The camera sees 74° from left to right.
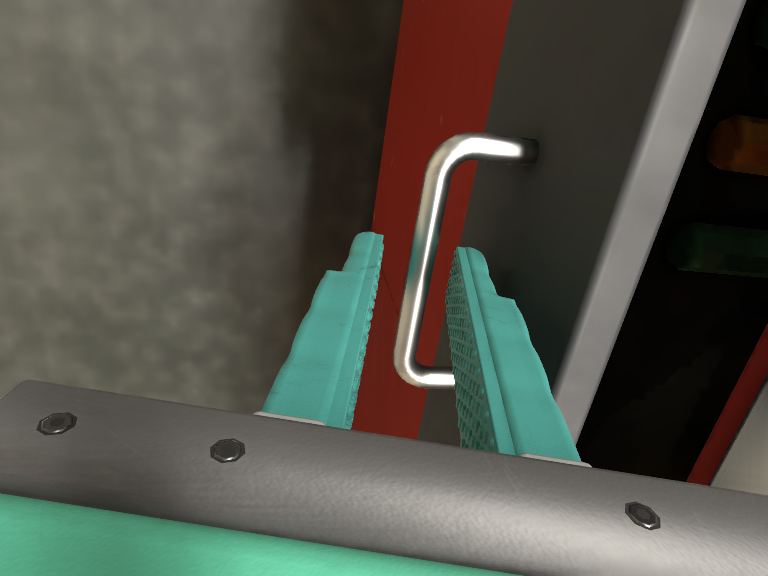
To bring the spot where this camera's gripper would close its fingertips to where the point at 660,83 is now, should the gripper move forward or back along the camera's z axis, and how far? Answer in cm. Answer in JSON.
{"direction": "back", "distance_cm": 8.3}

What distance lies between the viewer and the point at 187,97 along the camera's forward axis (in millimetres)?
860

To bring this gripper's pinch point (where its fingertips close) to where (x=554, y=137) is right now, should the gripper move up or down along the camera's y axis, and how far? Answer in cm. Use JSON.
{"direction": "up", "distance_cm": 4.3}

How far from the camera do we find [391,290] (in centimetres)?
70.0

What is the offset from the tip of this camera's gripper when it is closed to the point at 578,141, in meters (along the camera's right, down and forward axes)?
(0.047, -0.037, -0.050)

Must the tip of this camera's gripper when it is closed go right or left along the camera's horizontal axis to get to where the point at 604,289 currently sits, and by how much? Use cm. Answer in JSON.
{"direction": "right", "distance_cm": 5.1}

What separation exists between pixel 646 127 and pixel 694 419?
0.854 ft

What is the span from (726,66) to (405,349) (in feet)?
0.623

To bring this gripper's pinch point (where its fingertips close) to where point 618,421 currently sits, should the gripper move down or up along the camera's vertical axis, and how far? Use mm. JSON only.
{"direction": "down", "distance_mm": 90}

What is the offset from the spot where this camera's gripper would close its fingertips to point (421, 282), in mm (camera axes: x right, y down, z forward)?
(2, 6, -10)

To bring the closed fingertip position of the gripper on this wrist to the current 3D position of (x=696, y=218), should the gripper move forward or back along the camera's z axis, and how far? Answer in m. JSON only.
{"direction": "forward", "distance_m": 0.049}

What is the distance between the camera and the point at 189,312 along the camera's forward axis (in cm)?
102.8

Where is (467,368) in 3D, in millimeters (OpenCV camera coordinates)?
(22, 22, 137)

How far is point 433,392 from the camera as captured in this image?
0.286 metres

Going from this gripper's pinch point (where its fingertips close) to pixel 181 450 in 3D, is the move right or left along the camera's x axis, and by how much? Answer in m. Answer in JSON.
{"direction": "left", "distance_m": 0.041}

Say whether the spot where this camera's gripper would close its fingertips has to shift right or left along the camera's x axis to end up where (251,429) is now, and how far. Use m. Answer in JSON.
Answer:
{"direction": "left", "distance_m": 0.032}

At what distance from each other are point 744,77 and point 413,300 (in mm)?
183

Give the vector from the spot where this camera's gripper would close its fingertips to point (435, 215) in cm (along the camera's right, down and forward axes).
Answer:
(0.6, -1.8, -2.1)

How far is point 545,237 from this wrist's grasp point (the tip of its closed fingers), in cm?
5.5

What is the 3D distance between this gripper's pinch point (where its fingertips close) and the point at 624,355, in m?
0.155
